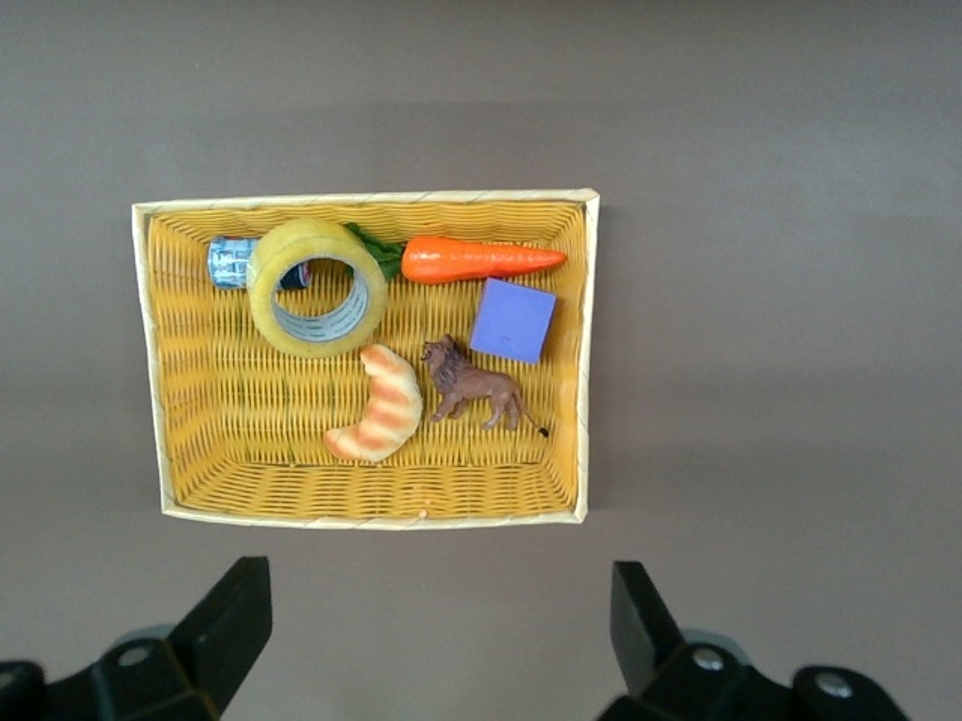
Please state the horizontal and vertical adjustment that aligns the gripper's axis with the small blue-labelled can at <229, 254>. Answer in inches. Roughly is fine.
left by 8 in, up by 4 in
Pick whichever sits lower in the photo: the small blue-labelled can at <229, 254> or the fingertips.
the fingertips
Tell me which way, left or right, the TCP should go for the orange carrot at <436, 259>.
left
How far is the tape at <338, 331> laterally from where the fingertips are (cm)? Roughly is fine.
left by 11 cm
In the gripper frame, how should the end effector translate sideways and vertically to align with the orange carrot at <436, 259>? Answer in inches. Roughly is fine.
left by 1 in, up by 4 in
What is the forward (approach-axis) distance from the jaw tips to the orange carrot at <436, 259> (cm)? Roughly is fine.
36 cm
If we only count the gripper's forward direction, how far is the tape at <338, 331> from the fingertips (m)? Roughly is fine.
0.36 m
